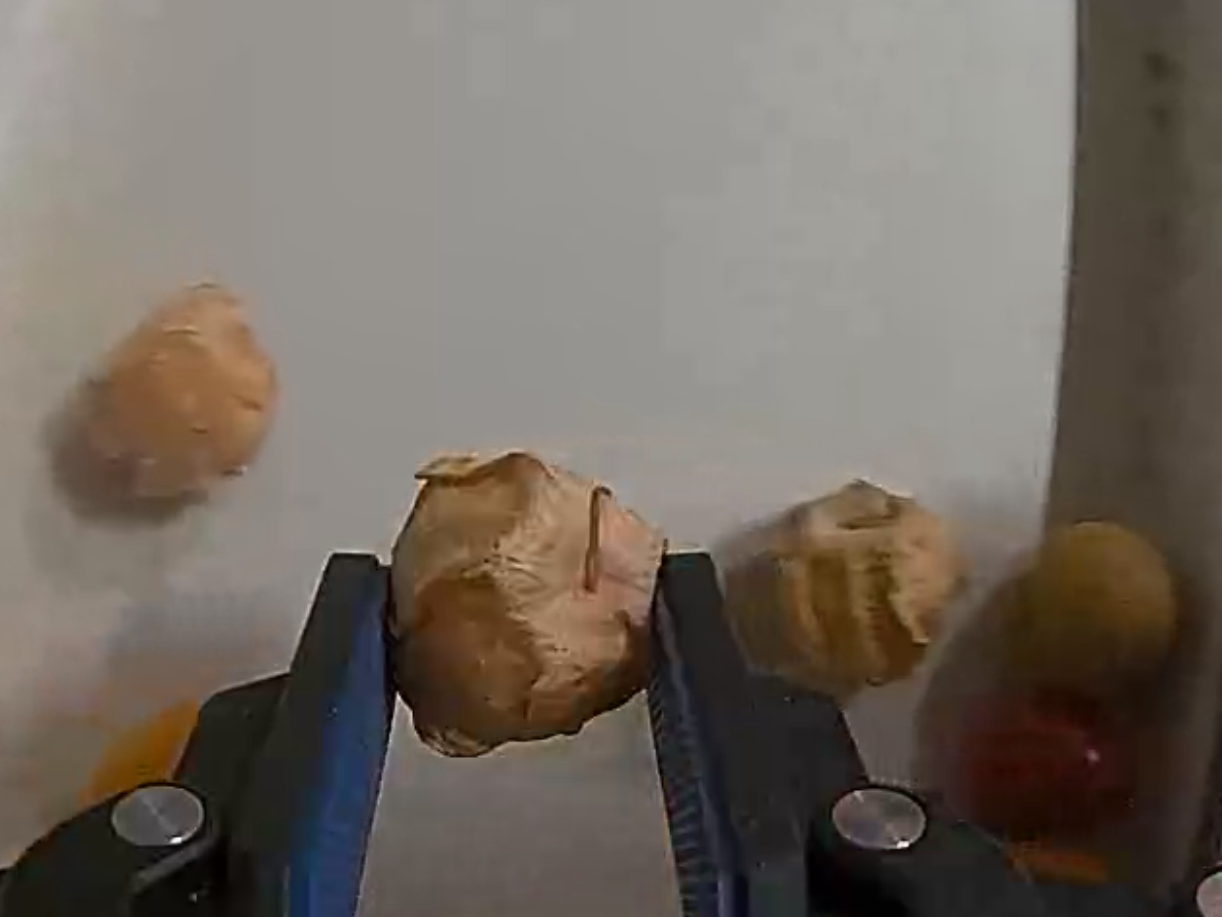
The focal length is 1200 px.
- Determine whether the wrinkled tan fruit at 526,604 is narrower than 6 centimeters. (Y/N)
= Y
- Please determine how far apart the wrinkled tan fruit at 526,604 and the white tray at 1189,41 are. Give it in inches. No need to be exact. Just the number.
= 7
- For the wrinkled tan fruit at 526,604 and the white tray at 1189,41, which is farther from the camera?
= white tray
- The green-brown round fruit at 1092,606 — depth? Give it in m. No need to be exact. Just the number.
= 0.16
